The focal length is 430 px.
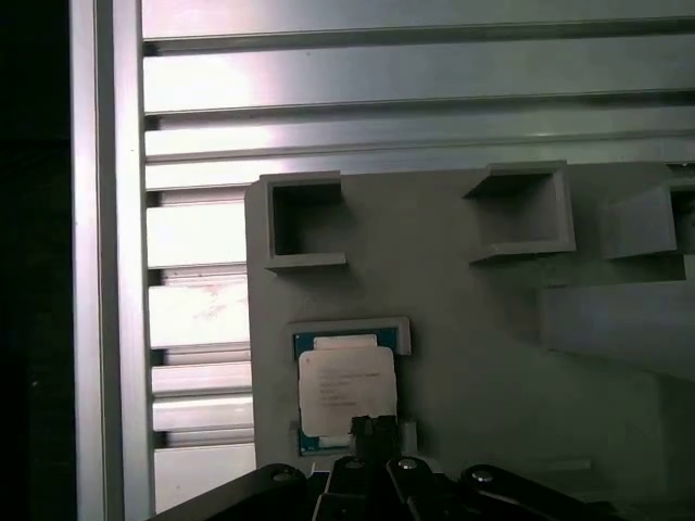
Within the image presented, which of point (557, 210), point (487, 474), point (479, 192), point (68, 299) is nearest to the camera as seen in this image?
point (487, 474)

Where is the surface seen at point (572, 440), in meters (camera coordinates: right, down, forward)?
(0.110, 0.084, 0.207)

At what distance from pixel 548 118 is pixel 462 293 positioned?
0.345ft

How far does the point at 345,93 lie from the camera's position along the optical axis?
22.2cm

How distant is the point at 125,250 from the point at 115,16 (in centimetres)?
12.3

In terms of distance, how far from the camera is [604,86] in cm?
22.6

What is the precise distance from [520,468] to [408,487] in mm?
128

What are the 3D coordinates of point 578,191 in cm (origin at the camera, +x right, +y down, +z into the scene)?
(11.7, -3.8, 21.5)

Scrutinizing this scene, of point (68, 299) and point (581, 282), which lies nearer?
point (581, 282)

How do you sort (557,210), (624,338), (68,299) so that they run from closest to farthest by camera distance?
(624,338), (557,210), (68,299)

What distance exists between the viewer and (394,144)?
22.2cm

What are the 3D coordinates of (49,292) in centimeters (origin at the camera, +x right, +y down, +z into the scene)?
(-72.4, 6.4, 103.9)

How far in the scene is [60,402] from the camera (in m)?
1.025

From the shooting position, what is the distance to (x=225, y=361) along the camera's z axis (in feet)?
0.697

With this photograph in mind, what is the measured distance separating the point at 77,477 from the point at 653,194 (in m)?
0.294

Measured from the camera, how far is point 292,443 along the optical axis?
19.2cm

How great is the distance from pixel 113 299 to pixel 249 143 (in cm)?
10.4

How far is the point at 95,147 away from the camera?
0.217 metres

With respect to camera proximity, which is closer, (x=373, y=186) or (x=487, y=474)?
(x=487, y=474)

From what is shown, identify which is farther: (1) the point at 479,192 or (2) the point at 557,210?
(1) the point at 479,192

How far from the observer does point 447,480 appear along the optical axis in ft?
0.368

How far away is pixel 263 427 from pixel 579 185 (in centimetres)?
19.6

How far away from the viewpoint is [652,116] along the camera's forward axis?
8.89 inches
